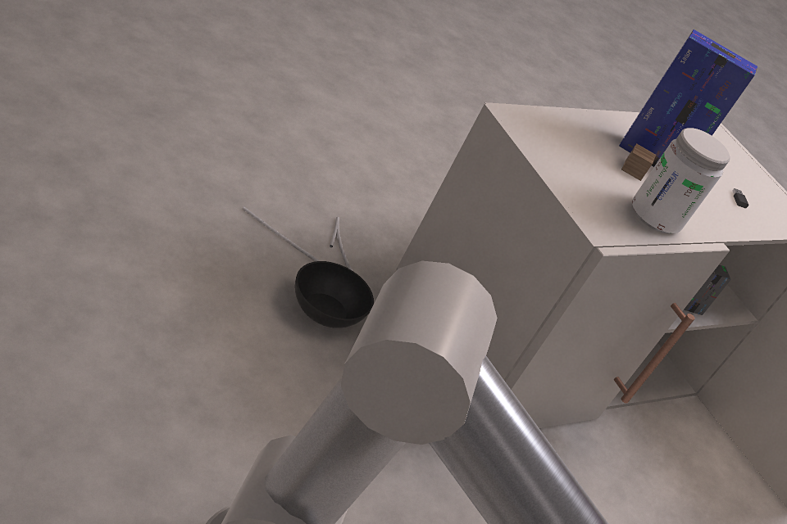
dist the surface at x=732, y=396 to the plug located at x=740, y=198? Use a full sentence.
The distance of the surface at x=732, y=396 from the plug located at x=740, y=198 is about 0.34 meters.
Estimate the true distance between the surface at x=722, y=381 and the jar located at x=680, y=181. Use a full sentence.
A string stretched from the surface at x=722, y=381 to the jar located at x=680, y=181 would measure 0.49 meters.
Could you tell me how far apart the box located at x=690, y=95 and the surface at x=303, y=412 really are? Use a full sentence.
Taking depth into account, the box located at x=690, y=95 and the surface at x=303, y=412 are 0.63 meters apart.
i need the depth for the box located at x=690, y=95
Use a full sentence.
From where the picture was taken, the box located at x=690, y=95 is about 1.34 meters away.
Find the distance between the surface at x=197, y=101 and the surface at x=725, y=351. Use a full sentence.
Measured point to point, the surface at x=197, y=101 and the surface at x=725, y=351 are 0.92 meters apart.
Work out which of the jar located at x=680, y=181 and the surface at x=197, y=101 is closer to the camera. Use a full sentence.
Looking at the jar located at x=680, y=181 and the surface at x=197, y=101, the camera sits closer to the jar located at x=680, y=181.
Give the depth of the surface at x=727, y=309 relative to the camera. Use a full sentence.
From the viewpoint of this photo, the surface at x=727, y=309 is 1.54 meters away.
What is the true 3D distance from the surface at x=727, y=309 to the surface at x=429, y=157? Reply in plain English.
Straight-line distance, the surface at x=727, y=309 to the surface at x=429, y=157: 0.59 meters.
